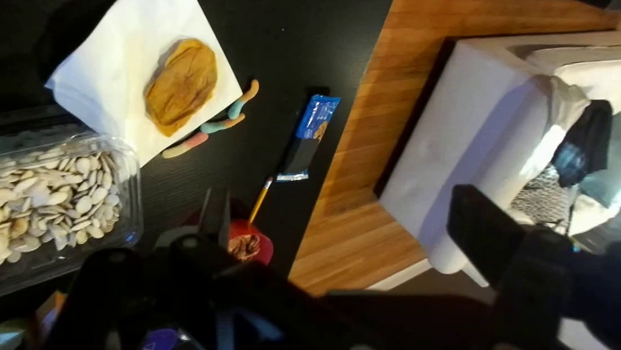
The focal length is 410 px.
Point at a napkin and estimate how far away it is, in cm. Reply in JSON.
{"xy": [97, 83], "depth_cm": 35.7}
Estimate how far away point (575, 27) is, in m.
2.594
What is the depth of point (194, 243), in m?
0.114
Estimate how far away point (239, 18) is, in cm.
41.1
